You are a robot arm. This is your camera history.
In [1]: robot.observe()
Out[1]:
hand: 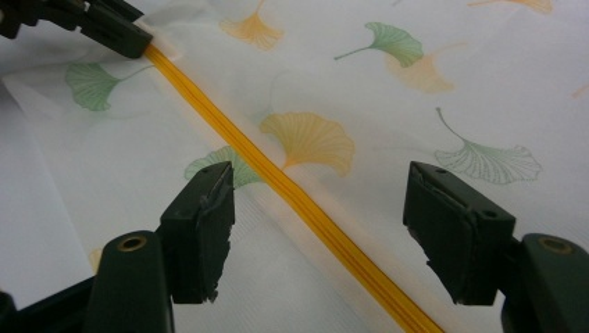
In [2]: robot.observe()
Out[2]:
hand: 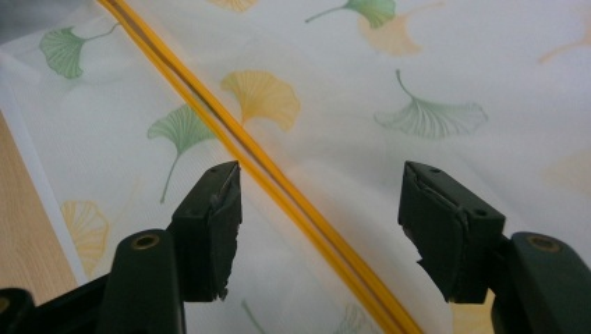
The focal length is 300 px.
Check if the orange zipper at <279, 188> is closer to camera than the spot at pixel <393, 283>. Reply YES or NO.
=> NO
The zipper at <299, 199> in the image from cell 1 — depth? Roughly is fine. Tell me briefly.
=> Around 167 millimetres.
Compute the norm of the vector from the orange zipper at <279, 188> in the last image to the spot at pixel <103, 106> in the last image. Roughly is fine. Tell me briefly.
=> Best guess: 135 millimetres.
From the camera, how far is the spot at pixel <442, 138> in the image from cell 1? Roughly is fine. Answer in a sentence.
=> The depth is 186 millimetres.
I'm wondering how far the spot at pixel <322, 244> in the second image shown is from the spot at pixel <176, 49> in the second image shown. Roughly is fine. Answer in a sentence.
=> It comes to 169 millimetres.
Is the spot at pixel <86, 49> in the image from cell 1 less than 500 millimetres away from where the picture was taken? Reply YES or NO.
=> YES
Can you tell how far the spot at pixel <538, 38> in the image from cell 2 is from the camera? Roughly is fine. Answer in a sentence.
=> The depth is 181 millimetres.
